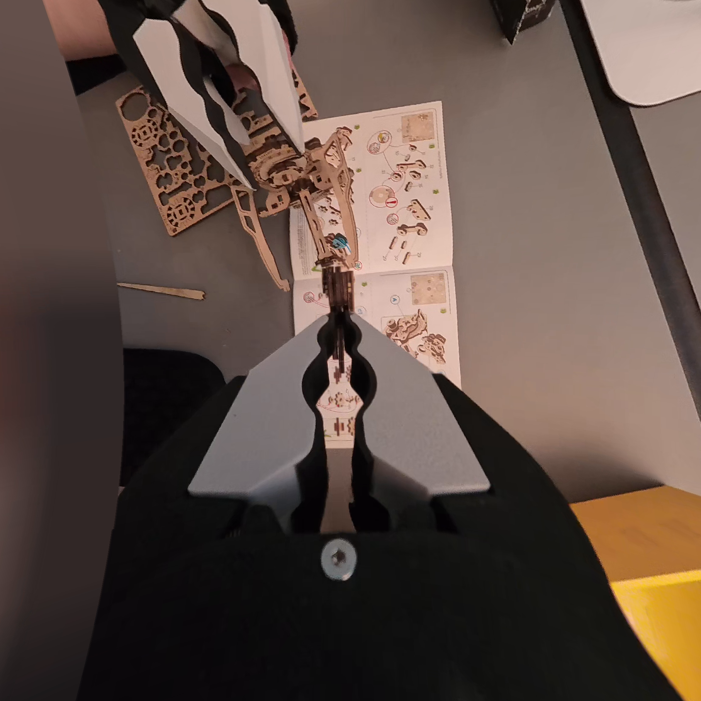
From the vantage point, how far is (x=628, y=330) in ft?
0.819

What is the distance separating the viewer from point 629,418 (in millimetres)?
248

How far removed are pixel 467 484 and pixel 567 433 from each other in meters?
0.241

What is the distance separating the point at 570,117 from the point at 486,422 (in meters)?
0.315

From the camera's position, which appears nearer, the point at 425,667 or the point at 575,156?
the point at 425,667

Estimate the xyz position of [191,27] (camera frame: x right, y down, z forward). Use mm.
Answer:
(-94, -191, 177)

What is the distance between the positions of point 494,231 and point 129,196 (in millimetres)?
357

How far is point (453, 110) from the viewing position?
27.2 cm

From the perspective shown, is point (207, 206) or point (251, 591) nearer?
point (251, 591)

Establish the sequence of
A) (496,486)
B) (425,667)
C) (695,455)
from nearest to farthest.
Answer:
(425,667) < (496,486) < (695,455)

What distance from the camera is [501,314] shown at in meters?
0.262

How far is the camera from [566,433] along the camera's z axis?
0.831 feet

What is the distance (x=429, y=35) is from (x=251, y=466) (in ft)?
1.264

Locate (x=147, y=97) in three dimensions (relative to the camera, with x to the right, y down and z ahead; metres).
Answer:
(-0.210, -0.261, 0.309)

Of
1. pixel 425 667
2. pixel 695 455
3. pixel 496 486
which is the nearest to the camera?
pixel 425 667

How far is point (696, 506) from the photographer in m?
0.204

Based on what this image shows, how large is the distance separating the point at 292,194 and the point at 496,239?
0.564ft

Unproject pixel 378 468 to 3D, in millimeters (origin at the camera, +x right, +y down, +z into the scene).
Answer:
(6, 26, 70)

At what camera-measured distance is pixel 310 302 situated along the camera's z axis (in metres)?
0.282

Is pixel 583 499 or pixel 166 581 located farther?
pixel 583 499

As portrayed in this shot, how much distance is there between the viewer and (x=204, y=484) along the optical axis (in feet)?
0.216

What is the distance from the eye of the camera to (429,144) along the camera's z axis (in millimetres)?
273

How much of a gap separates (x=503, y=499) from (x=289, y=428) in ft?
0.162
